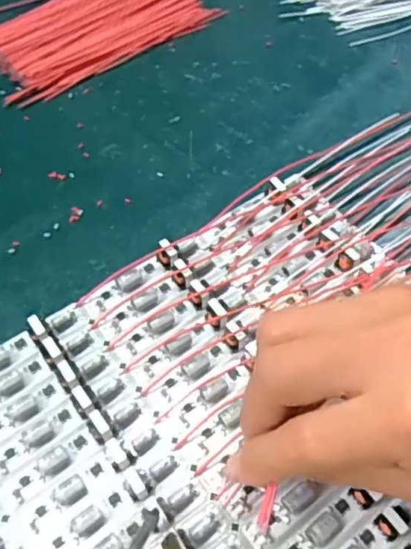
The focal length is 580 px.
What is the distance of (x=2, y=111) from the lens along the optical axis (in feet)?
1.240

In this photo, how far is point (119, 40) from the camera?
1.354 ft

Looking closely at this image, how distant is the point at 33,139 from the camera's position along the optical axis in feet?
1.187

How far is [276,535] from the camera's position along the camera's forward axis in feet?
0.794

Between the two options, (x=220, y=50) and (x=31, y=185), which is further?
(x=220, y=50)

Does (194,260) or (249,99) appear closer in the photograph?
(194,260)

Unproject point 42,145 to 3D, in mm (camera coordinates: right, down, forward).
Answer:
(-100, -79, 359)

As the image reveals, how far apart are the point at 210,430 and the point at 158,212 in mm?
132

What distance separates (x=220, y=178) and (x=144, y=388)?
13.8 centimetres

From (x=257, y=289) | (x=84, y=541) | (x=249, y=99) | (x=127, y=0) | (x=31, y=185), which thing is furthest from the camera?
(x=127, y=0)

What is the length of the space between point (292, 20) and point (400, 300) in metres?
0.309

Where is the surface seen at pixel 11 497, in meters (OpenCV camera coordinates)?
(-0.083, 0.095, 0.252)

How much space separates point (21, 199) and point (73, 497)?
174mm

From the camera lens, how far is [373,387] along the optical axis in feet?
0.587

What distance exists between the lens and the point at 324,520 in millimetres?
237

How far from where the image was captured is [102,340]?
0.957ft

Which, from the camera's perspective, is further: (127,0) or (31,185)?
(127,0)

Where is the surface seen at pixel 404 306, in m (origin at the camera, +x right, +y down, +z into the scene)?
(0.066, 0.010, 0.191)

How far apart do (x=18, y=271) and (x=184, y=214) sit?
9.7 centimetres

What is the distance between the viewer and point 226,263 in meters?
0.315

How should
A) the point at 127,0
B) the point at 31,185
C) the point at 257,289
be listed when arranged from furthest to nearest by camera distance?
the point at 127,0, the point at 31,185, the point at 257,289

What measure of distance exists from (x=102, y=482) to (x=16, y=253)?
0.135 meters

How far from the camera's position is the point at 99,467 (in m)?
0.258
